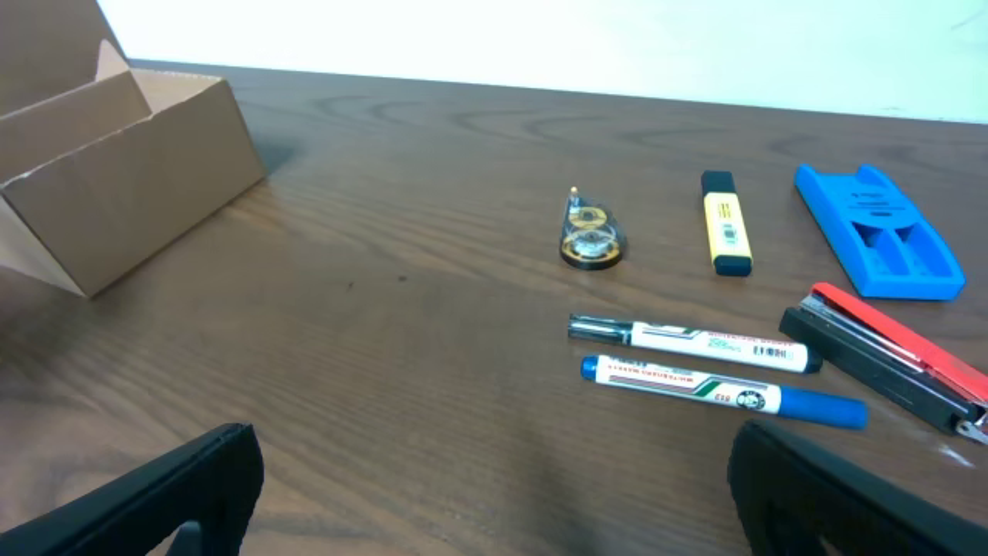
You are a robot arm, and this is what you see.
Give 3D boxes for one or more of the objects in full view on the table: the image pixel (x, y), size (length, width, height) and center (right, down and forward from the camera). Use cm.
- blue marker: [829, 410]; [13.9, 1.3, 1.5]; [11.7, 6.3, 26.7] cm

